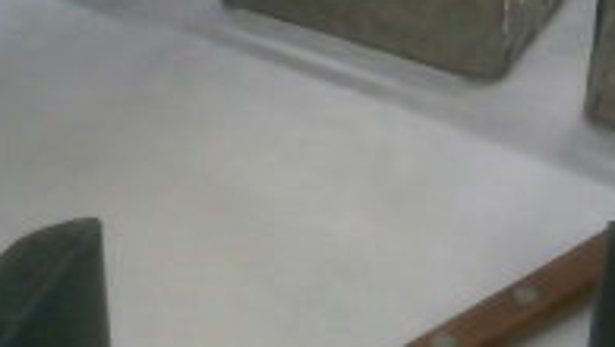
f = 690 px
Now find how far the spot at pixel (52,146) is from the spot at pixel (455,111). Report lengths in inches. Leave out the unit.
6.6

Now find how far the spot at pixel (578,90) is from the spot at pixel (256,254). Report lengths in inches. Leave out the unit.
5.3

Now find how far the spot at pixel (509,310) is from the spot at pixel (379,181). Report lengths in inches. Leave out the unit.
2.9

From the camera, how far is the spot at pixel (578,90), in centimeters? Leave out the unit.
25.9

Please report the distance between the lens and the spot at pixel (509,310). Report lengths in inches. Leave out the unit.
7.4

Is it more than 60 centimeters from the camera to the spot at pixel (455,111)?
no

